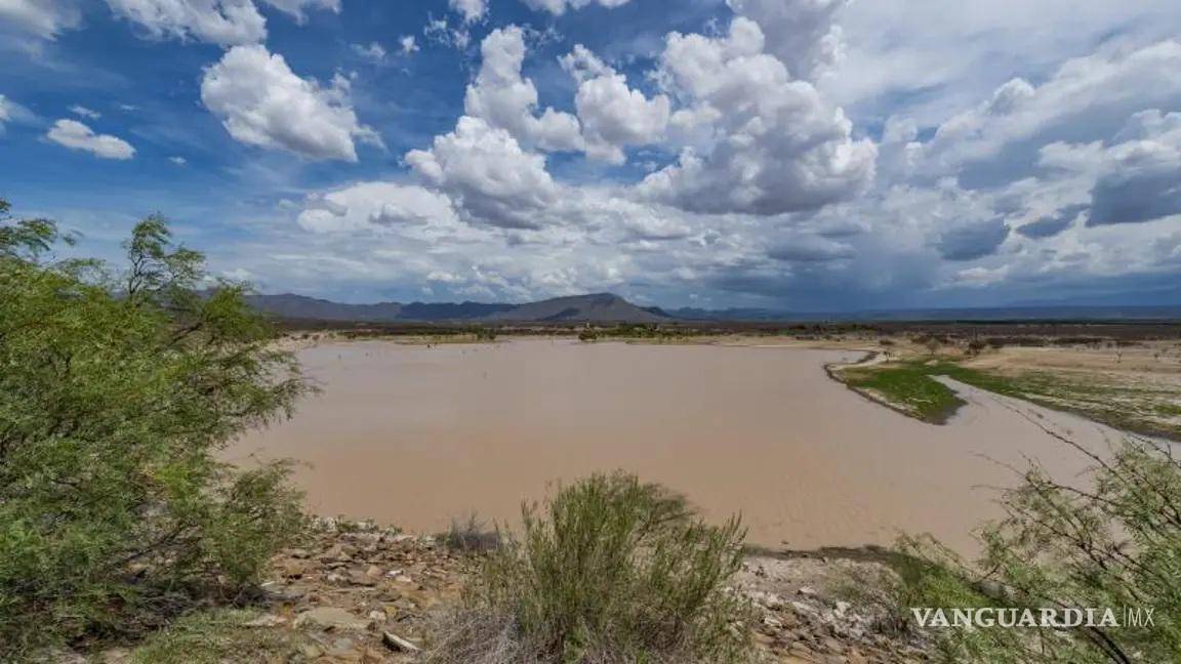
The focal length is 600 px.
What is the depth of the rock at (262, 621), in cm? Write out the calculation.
Edges: (243, 622), (287, 621)
Actual size ≈ 33.9 cm
Apparent size = sqrt((287 - 243)^2 + (622 - 621)^2) = 44 px
Depth = focal length * actual size / apparent size = 600 * 33.9 / 44 = 462.3 cm
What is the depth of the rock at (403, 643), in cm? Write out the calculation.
Edges: (382, 633), (420, 650)
Actual size ≈ 31.0 cm
Apparent size = sqrt((420 - 382)^2 + (650 - 633)^2) = 42 px
Depth = focal length * actual size / apparent size = 600 * 31.0 / 42 = 442.9 cm
